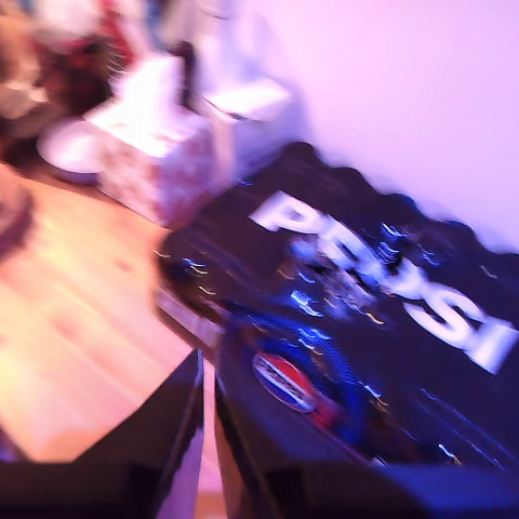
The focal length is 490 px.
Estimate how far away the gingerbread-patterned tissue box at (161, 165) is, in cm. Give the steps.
Real size ≈ 15.3 cm
Endpoints: (100, 159), (214, 171)
Size in the image = √((214 - 100)² + (171 - 159)²) = 115 px
Depth = focal length × real size / size in the image = 490 × 15.3 / 115 = 65.2 cm
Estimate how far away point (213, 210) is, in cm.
52.6
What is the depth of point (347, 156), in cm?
60.2
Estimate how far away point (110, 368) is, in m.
0.536
